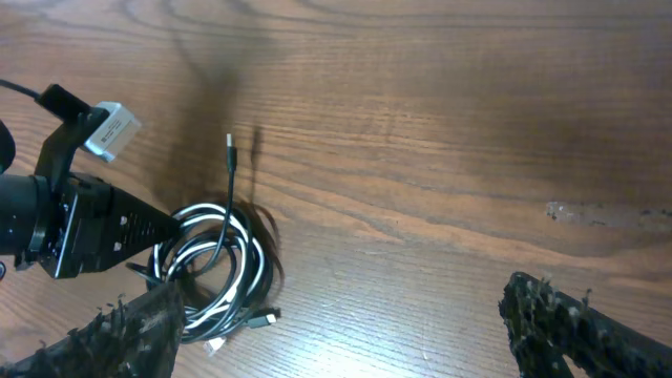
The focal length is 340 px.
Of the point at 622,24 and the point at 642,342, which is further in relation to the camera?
the point at 622,24

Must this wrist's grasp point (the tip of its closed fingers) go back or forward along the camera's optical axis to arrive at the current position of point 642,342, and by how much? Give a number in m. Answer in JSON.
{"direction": "back", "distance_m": 0.031}

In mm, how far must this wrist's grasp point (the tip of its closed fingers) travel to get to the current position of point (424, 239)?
194

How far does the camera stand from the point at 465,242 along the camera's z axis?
10.37 inches

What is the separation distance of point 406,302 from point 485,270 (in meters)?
0.065

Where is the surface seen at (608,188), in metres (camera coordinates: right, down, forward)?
(0.196, 0.001, 0.240)

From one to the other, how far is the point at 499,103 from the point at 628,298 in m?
0.163

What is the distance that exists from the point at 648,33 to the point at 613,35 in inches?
0.81

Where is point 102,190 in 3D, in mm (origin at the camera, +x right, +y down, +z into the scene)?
(-172, 2, 253)

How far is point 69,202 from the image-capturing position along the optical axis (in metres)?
0.235

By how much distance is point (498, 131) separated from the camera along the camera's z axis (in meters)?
0.273

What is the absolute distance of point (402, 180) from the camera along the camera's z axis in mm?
290

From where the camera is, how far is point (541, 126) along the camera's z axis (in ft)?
0.863

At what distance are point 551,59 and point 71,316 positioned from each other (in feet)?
1.798

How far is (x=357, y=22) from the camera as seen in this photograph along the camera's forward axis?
0.340 metres

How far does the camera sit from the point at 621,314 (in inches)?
8.75

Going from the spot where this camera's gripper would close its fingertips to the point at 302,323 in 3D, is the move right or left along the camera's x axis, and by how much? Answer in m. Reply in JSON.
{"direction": "left", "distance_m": 0.026}

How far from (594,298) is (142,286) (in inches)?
15.86

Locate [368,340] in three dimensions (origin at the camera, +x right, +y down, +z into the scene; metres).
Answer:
(0.028, 0.123, 0.272)

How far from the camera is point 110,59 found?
18.13 inches

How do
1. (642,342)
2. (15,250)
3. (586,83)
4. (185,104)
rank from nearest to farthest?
(642,342), (15,250), (586,83), (185,104)

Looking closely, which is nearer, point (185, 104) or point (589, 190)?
point (589, 190)

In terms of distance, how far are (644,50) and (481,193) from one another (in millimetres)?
157

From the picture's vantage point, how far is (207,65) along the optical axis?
1.302 feet

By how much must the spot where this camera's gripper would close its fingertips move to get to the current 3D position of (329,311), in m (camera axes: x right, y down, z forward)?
(-0.003, 0.070, 0.193)

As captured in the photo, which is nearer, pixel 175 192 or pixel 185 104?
pixel 175 192

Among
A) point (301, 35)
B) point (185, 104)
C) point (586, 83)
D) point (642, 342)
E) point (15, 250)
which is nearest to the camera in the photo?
point (642, 342)
